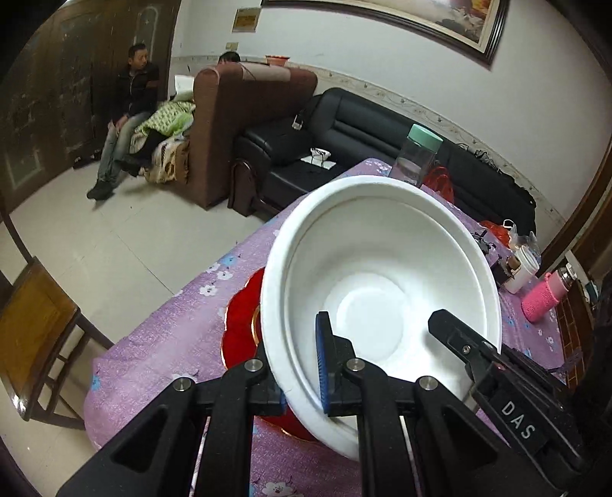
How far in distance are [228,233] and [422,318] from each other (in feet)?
4.384

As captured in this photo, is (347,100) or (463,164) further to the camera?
(347,100)

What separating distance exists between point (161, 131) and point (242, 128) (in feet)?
2.060

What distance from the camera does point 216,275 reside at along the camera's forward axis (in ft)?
0.924

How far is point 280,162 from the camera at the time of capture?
1233 millimetres

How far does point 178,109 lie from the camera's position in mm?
1251

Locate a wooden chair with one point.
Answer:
(34, 337)

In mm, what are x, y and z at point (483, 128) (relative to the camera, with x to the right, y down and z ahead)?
(1249, -905, 1110)

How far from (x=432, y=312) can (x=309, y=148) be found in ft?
4.803

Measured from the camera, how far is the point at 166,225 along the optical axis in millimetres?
1275

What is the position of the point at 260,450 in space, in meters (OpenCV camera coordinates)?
(-0.041, 0.178, 0.159)

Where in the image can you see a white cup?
(522, 270)

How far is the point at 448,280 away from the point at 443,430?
12.6cm

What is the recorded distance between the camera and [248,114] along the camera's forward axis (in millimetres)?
1149

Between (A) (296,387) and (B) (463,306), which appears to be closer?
(A) (296,387)

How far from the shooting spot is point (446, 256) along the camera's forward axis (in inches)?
5.71

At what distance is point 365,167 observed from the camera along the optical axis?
630 millimetres

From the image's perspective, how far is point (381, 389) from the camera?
0.208 feet

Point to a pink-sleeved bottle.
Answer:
[545, 296]

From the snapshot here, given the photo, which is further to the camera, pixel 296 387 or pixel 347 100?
pixel 347 100
